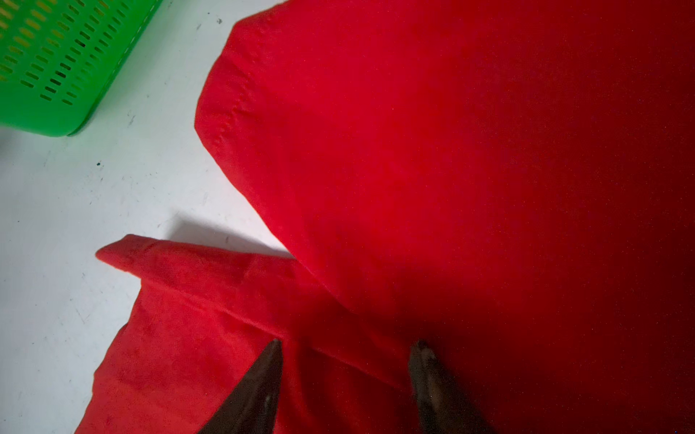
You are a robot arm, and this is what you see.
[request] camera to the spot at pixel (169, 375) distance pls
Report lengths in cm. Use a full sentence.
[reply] The spot at pixel (169, 375) is at a depth of 12.7 cm.
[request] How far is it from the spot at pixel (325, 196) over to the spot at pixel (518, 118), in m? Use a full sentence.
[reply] Measured point to point, the spot at pixel (325, 196) and the spot at pixel (518, 118) are 0.083 m apart.
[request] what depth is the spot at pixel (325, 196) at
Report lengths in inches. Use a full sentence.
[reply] In this image, the depth of the spot at pixel (325, 196) is roughly 4.4 in.
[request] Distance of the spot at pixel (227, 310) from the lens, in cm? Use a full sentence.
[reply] The spot at pixel (227, 310) lies at roughly 12.0 cm from the camera.
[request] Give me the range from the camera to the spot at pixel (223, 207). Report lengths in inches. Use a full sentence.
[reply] Measured from the camera, the spot at pixel (223, 207) is 5.9 in away.
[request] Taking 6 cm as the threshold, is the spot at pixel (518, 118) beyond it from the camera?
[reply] yes
